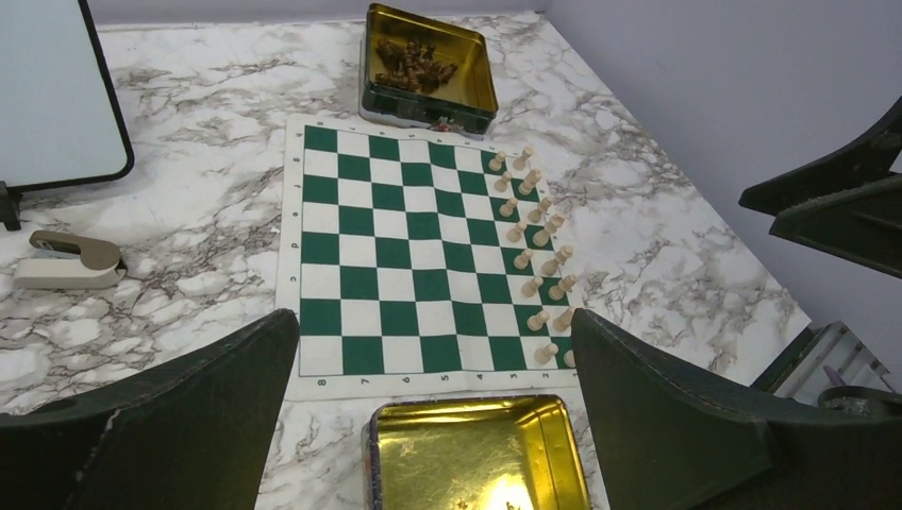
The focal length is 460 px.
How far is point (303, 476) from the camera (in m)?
0.353
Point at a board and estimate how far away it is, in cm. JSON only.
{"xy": [399, 284], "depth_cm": 46.8}
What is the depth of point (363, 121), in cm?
56.9
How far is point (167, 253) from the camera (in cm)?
40.4
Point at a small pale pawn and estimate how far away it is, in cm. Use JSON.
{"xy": [499, 158], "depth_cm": 60.9}
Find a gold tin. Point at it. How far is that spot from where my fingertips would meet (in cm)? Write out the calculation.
Where the fingertips would meet: at (432, 318), depth ~ 14.9 cm
Gold tin: at (478, 454), depth ~ 40.3 cm
Ahead = object depth - fingertip depth = 40.3 - 14.9 = 25.4 cm
Right of the fingertips ~ 2.7 cm
Down from the fingertips ~ 15.1 cm
Straight-line distance = sqrt(ahead**2 + right**2 + down**2) = sqrt(25.4**2 + 2.7**2 + 15.1**2) = 29.7 cm
